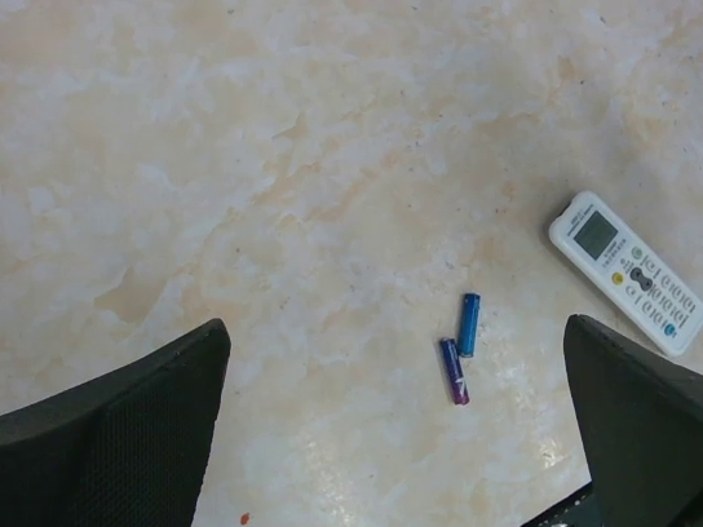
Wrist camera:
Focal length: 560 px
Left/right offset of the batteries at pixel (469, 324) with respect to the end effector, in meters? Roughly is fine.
Right: 0.05 meters.

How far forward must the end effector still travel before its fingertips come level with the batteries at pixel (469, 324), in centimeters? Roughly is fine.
13 centimeters.

